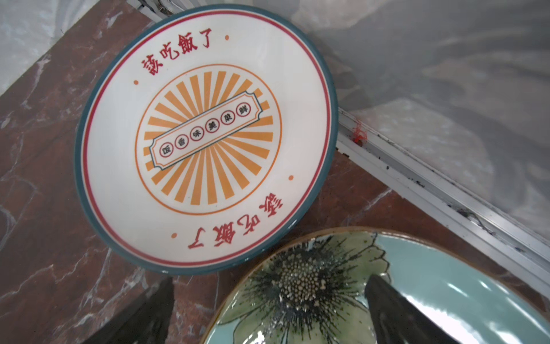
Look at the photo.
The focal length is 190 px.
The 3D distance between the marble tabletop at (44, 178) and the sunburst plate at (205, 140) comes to 16 centimetres.
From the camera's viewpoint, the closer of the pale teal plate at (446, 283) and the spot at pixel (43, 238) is the pale teal plate at (446, 283).
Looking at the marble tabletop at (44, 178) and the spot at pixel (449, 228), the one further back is the marble tabletop at (44, 178).
